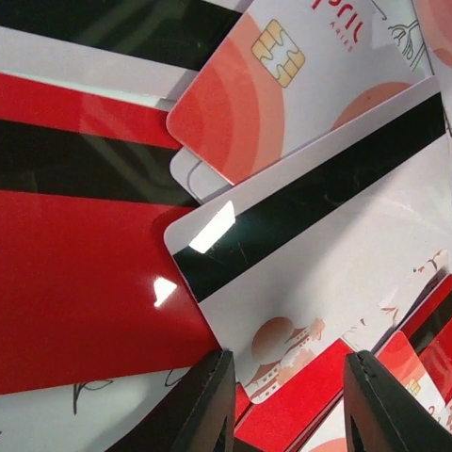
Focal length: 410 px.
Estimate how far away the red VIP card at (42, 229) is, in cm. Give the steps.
True span ≈ 5.5 cm
Edges: (20, 78), (65, 383)
Apparent span = √((65 − 20)² + (383 − 78)²) = 308 px
Distance from the camera = focal length × true span ÷ apparent span = 410 × 5.5 ÷ 308 = 7.3 cm
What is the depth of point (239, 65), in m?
0.081
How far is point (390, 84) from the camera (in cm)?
10.7
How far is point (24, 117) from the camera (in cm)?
6.4
